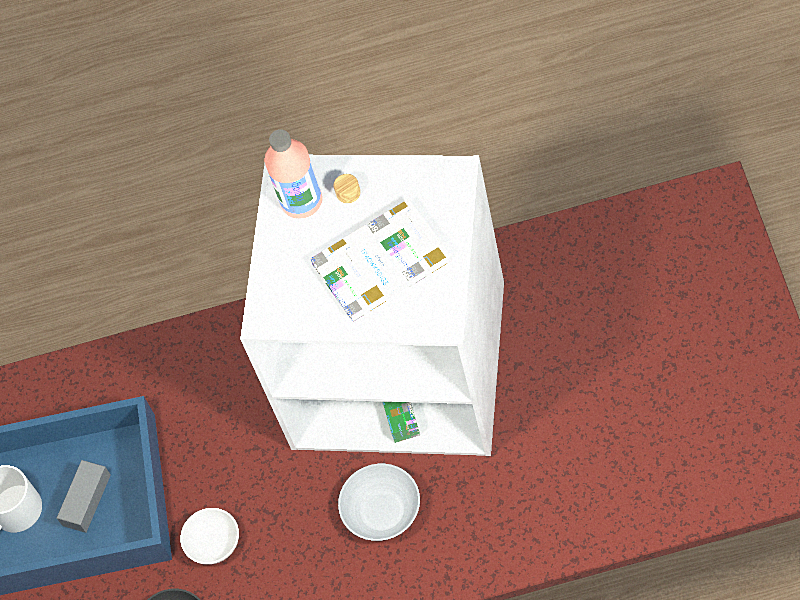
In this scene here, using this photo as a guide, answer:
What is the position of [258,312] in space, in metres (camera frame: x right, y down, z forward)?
(-0.207, 0.018, 3.076)

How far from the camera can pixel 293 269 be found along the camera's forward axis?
310.1 centimetres

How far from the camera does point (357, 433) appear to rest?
11.185 ft

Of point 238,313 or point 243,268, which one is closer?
point 238,313

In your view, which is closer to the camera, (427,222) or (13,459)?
(427,222)

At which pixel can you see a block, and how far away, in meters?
(83, 496), 3.389 meters

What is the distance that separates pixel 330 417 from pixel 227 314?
27.3cm

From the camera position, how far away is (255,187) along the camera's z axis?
4731 mm

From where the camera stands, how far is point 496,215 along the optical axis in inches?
181.63

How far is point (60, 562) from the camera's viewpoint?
3.304 meters

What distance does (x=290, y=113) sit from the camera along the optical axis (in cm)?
480.9

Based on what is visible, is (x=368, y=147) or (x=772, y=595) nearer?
(x=772, y=595)

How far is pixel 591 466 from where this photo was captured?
3337 mm

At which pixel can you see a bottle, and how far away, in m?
[292,176], 3.033 m

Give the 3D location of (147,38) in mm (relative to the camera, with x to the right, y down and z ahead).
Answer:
(-595, -616, 4960)

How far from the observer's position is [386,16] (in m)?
4.896

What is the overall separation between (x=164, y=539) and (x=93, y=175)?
1.648 meters

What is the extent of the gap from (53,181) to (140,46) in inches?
15.68

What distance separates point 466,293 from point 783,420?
0.618 meters
